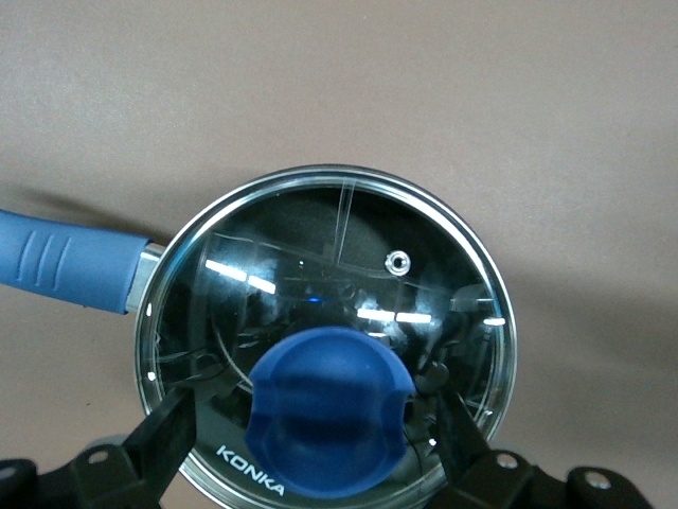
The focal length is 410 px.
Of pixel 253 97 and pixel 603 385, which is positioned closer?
pixel 253 97

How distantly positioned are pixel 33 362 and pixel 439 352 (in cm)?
25.9

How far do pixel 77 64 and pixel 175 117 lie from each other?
64 mm

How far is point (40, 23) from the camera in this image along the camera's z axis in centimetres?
23.9

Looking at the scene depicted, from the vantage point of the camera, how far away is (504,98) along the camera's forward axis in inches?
10.05

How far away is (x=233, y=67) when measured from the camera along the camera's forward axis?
247mm

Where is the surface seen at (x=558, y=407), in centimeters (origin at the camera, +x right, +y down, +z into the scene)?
(15.1, 10.4, 28.5)

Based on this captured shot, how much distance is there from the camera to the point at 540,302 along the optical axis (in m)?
0.274

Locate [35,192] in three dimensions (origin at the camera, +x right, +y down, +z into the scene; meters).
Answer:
(-0.189, -0.041, 0.251)

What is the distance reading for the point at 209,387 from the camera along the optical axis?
18.8 centimetres

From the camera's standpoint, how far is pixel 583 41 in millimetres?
253

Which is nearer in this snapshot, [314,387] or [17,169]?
[314,387]

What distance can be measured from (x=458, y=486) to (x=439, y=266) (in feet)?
0.355

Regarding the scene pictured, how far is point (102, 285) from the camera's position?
0.183 meters

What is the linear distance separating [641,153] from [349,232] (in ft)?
0.698

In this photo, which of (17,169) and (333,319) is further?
(17,169)

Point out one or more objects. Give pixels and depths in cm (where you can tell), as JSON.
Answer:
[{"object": "handle", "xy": [70, 263], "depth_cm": 17.6}, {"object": "glass lid", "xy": [327, 265]}]

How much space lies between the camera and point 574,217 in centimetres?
26.7
